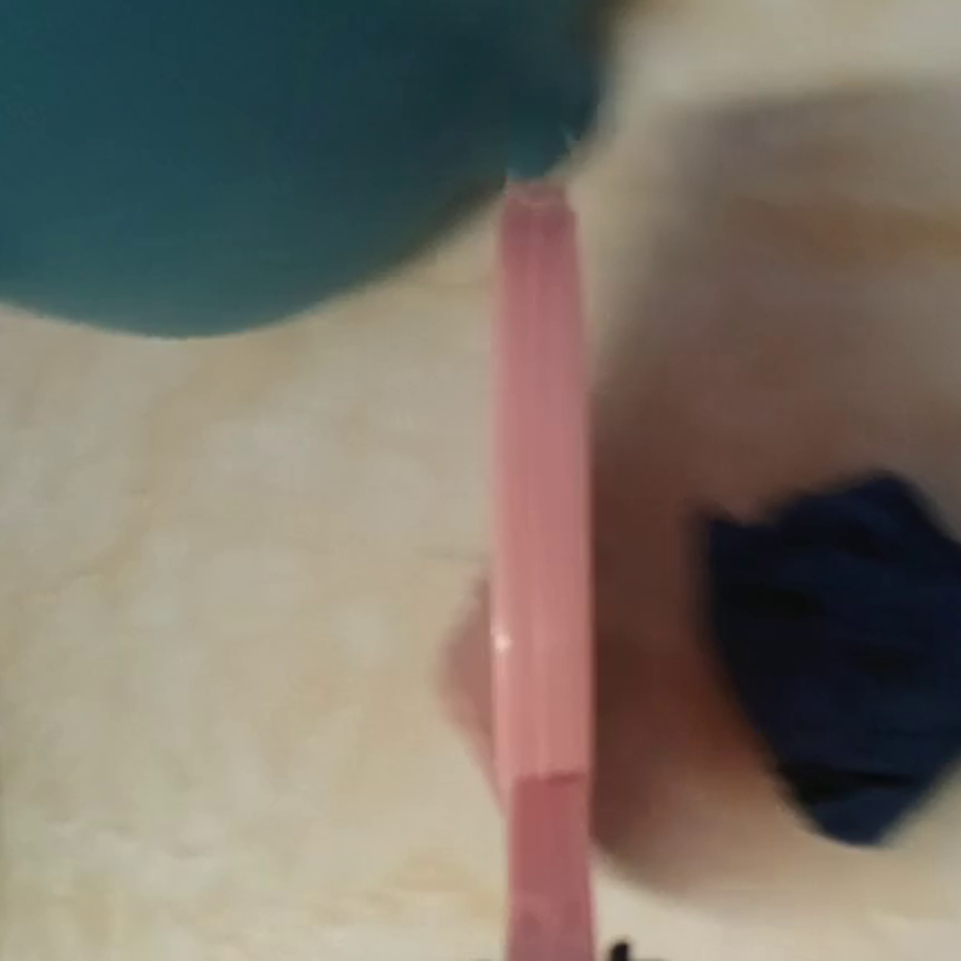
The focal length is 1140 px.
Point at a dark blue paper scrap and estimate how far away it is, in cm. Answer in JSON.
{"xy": [868, 652], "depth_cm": 16.2}
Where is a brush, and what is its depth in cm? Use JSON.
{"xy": [540, 562], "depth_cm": 10.5}
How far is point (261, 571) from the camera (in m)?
0.281
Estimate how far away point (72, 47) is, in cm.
16.7
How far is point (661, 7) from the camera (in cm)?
24.3
